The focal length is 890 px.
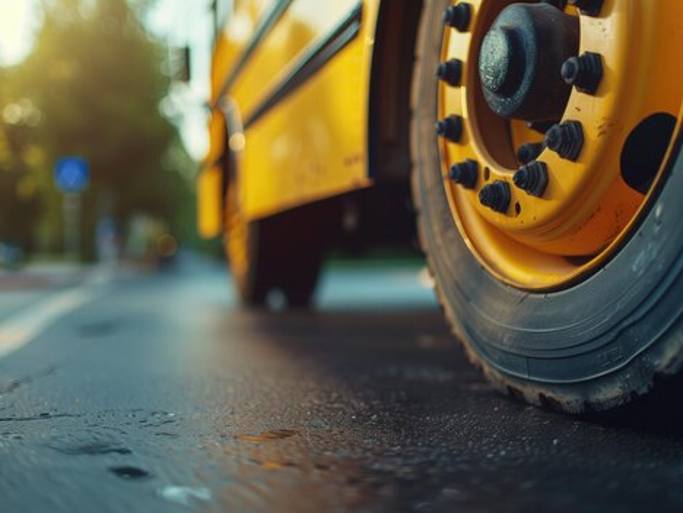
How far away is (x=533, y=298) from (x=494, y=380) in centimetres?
28

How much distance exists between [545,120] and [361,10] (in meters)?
0.76

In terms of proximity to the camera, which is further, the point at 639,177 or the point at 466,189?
the point at 466,189

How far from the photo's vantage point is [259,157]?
3.96m

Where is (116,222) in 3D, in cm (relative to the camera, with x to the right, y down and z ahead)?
(-719, -107, 2879)

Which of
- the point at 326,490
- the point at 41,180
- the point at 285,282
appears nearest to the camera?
the point at 326,490

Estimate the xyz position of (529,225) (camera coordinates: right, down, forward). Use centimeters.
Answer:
(36, -6, 172)

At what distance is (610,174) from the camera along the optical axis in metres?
1.56

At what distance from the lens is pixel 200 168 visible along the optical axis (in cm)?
803

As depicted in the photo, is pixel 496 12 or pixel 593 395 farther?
pixel 496 12

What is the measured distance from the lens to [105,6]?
25979 millimetres

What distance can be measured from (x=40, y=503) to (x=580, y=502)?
2.39 ft

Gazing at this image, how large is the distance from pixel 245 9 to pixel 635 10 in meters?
3.09

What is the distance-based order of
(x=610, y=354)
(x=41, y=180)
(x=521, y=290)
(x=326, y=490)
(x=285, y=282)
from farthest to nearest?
(x=41, y=180), (x=285, y=282), (x=521, y=290), (x=610, y=354), (x=326, y=490)

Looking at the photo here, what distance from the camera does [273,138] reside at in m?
3.59

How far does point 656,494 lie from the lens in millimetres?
1202

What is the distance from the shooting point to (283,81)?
3254mm

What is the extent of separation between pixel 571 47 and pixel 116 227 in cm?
2627

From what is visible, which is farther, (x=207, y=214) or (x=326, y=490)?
(x=207, y=214)

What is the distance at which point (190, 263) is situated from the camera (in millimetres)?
30202

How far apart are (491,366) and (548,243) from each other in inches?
12.6

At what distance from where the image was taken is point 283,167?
3.37 metres

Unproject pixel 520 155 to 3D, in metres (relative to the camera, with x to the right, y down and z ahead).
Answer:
(0.38, -0.21, 1.87)
